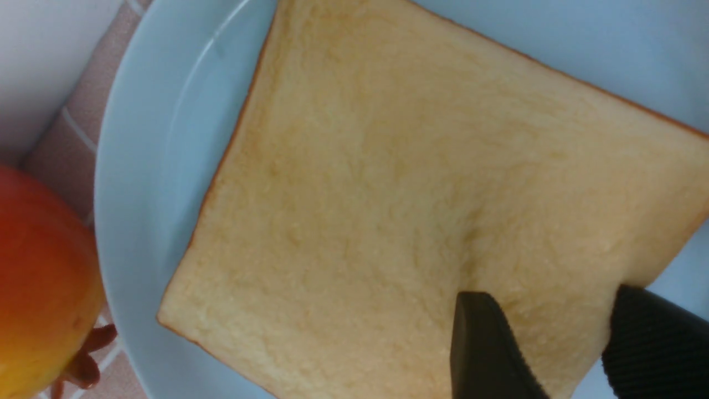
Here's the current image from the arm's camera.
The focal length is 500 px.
[request] In terms of depth, which comes first from the camera: the surface at (71, 131) or the surface at (186, 272)? Answer in a sentence.
[reply] From the camera's viewpoint, the closer of the surface at (71, 131) and the surface at (186, 272) is the surface at (186, 272).
[request] Measure how far the surface at (186, 272) and the surface at (451, 62) are from each other. Answer in a sentence.
[reply] As the crow flies, the surface at (186, 272) to the surface at (451, 62) is 3.6 inches.
[request] How much distance separates the camera from the surface at (178, 194)? Answer in a sentence.
[reply] From the lens, the surface at (178, 194) is about 6.3 inches away.
